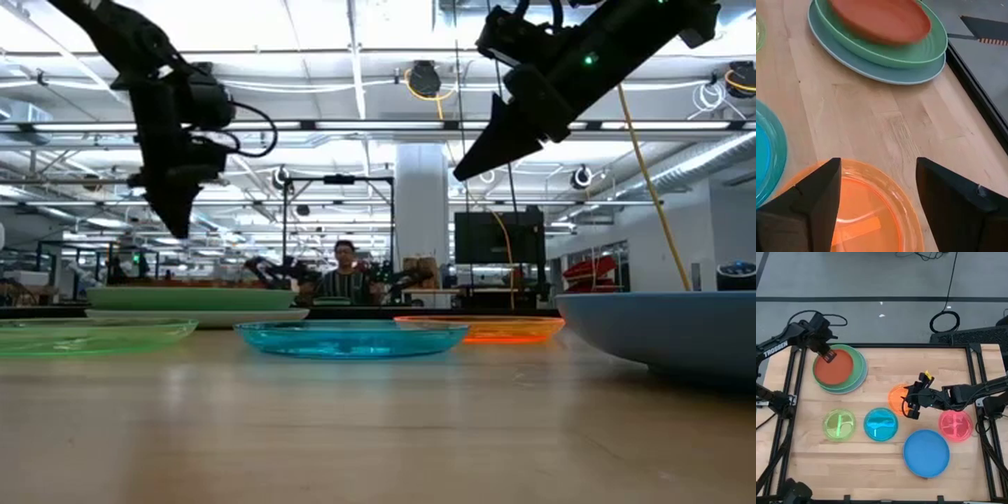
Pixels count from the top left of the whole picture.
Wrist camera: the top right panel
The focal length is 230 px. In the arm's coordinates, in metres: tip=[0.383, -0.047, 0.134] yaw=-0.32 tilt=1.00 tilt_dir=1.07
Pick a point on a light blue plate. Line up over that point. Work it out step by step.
Light blue plate: pixel (862, 66)
Going straight down, the gripper lands at: (826, 228)
Gap right in the image ≈ 0.032 m
Gap up in the image ≈ 0.224 m
Image right, in the arm's axes = (cos(yaw), sin(yaw)) = (cos(-0.32), sin(-0.32)) = (0.949, -0.315)
Image up, in the arm's axes = (-sin(yaw), cos(yaw)) = (0.315, 0.949)
Move = gap right × image right + gap up × image up = 0.032 × (0.949, -0.315) + 0.224 × (0.315, 0.949) = (0.101, 0.202) m
Target = tip + move = (0.383, -0.047) + (0.101, 0.202) = (0.484, 0.155) m
Distance to move = √(0.101² + 0.202²) = 0.226 m
Lined up to begin with (within 0.02 m)? 0.226 ≥ 0.02, so no
